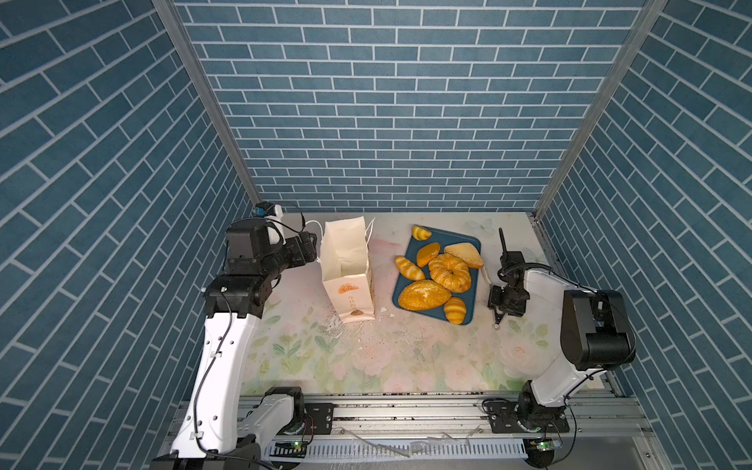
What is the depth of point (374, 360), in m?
0.854
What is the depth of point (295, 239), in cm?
60.1
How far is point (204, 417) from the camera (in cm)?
37.5
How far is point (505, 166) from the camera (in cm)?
110.4
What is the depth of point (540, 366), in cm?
84.9
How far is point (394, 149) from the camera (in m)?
1.045
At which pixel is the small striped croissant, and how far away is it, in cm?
(455, 309), 91.0 cm
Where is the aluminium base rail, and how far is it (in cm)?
(372, 432), 74.3 cm
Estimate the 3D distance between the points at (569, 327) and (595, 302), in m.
0.078
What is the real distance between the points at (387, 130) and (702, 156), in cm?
79.7
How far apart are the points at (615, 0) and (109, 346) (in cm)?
141.0
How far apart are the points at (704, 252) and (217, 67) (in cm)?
130.5
